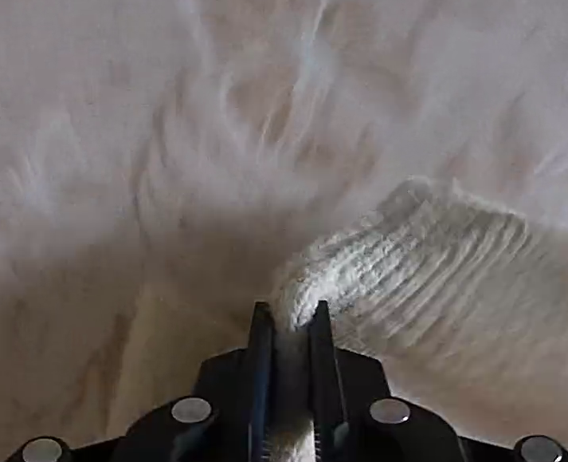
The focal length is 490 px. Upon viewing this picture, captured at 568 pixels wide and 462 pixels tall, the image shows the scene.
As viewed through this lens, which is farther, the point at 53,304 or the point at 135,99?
the point at 135,99

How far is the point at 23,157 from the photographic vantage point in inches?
7.38

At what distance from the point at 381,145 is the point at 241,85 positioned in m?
0.07

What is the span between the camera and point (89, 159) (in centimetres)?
19.5

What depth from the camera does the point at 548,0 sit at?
341 millimetres

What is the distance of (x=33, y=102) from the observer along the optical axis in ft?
0.65

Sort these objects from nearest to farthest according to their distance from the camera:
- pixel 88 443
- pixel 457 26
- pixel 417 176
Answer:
pixel 88 443 < pixel 417 176 < pixel 457 26

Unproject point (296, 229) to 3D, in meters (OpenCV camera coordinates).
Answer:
(0.005, -0.001, 0.203)

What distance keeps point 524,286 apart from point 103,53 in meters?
0.22

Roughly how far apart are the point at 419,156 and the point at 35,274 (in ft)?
0.58

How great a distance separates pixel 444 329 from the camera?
173 mm

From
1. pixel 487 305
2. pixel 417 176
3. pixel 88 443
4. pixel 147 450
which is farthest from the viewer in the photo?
pixel 417 176

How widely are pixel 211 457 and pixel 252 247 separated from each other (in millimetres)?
126

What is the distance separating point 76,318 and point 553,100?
0.957 feet

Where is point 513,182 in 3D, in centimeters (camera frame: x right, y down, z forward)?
(11.7, -2.3, 23.0)

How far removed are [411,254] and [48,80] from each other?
180mm

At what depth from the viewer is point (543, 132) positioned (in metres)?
0.25

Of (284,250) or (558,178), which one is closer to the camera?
(284,250)

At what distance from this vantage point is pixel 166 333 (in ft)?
0.55

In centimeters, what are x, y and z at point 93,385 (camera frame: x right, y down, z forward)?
(-6.7, 5.6, 16.0)

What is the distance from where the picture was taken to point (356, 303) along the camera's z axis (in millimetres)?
166

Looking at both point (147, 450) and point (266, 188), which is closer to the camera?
point (147, 450)

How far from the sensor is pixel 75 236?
18.0cm
